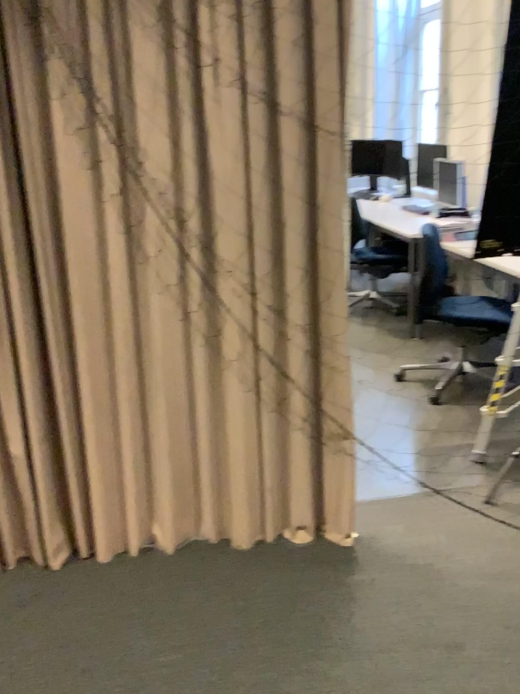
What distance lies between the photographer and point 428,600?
243cm

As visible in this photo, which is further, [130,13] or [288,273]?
[288,273]

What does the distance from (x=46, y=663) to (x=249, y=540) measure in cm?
83

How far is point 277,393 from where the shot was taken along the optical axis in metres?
2.70

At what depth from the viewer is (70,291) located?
8.18ft

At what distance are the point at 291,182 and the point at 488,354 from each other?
2177mm

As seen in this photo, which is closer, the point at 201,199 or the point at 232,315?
the point at 201,199

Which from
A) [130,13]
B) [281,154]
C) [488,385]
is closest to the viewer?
[130,13]

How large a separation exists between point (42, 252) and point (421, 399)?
2303mm

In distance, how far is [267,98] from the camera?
94.8 inches

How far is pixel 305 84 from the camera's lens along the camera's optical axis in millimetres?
2402

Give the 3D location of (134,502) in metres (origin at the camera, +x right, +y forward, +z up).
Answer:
(-0.46, 2.77, -0.56)

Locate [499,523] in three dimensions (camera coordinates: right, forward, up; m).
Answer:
(0.90, 2.83, -0.66)

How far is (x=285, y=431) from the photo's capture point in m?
2.72

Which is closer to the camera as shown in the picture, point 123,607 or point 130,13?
point 130,13

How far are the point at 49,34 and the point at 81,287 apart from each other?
79 centimetres

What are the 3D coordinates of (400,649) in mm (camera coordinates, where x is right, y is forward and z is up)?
(412, 2217, -881)

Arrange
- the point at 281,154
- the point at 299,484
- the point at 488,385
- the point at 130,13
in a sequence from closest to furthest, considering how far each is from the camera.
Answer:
the point at 130,13
the point at 281,154
the point at 299,484
the point at 488,385

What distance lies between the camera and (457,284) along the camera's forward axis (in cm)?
431

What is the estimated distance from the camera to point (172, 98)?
233cm

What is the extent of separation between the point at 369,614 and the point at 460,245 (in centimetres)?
269

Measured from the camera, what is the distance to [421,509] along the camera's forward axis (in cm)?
296

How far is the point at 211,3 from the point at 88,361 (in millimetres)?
1231
